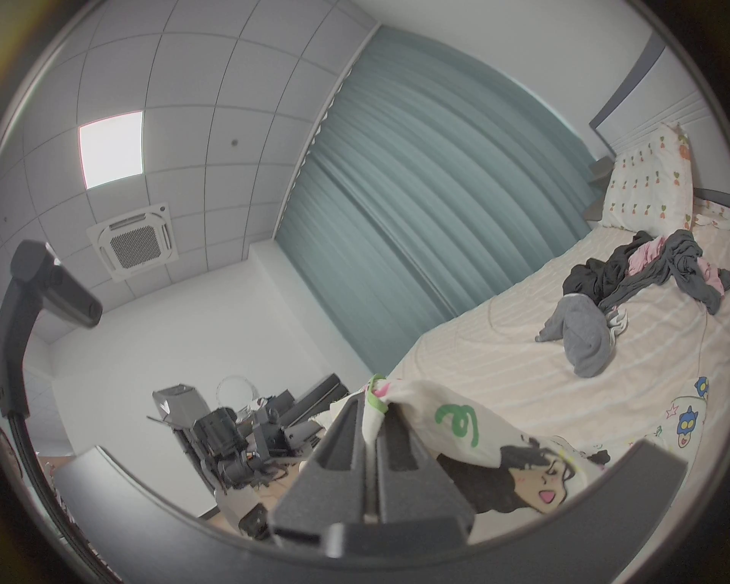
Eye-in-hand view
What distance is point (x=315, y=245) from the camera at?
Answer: It's 257.4 centimetres away.
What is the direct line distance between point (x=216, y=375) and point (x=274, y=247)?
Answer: About 214.0 centimetres apart.
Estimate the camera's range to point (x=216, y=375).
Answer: 204.8 centimetres, roughly.
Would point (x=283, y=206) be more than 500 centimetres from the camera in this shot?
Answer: no
